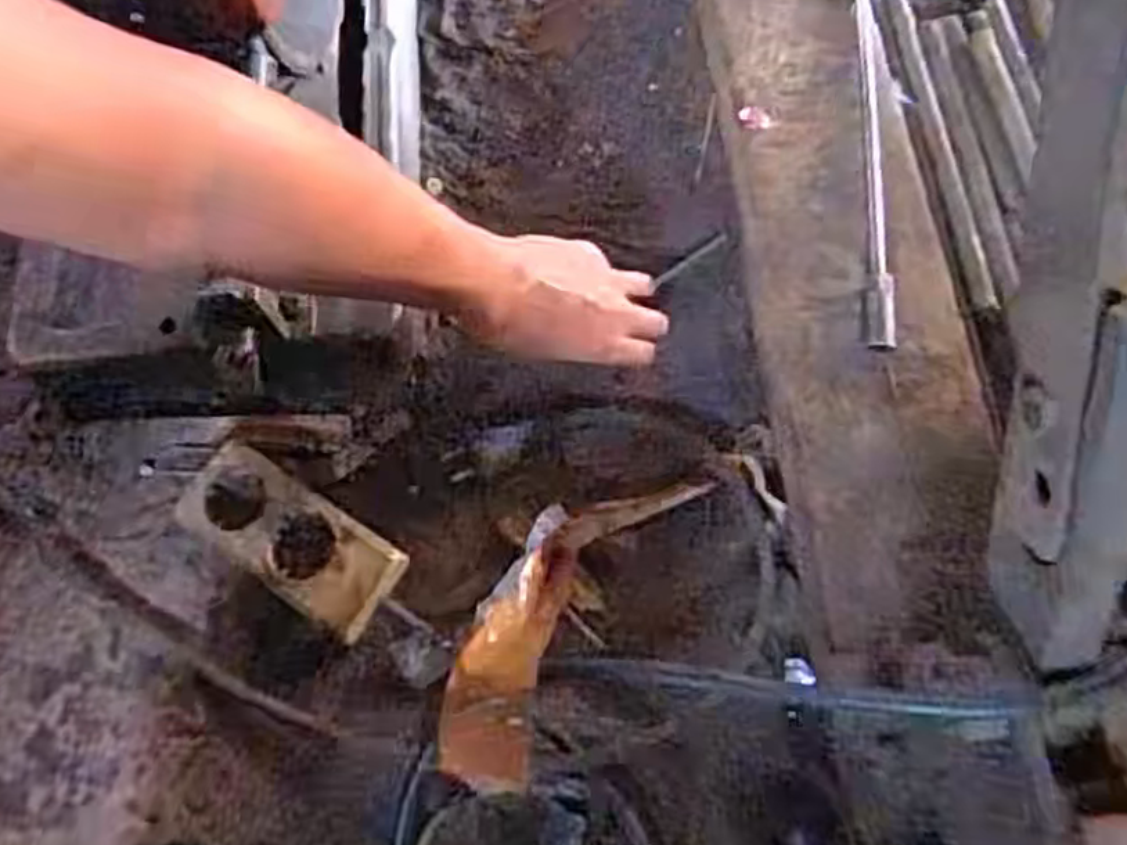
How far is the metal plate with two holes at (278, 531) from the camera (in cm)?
60.0
